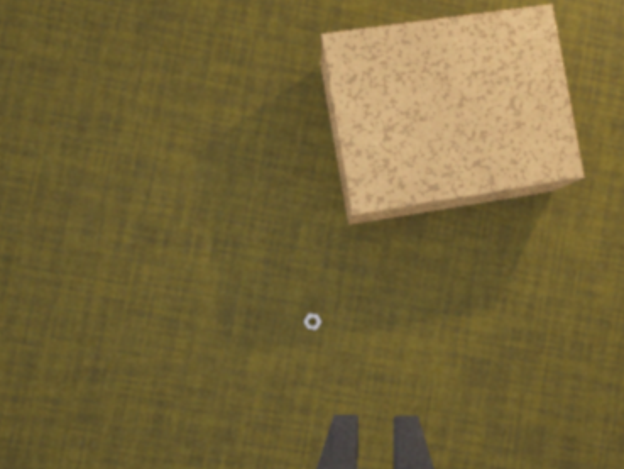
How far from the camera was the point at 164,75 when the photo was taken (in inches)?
16.03

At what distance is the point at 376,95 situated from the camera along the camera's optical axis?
1.158 feet

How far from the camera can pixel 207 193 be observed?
0.399 m

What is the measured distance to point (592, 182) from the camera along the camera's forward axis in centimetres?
39.5

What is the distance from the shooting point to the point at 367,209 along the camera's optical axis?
13.62 inches

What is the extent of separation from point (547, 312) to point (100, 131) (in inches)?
13.00

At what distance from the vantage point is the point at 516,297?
388mm

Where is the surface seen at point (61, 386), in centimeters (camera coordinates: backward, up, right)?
(-38.7, -10.0, -16.1)

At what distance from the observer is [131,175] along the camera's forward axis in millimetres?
401

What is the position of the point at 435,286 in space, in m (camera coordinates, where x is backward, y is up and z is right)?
(-0.389, -0.037, 0.087)

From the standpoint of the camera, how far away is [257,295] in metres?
0.391

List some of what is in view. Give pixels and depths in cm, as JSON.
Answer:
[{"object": "box", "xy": [448, 112], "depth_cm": 35.1}]
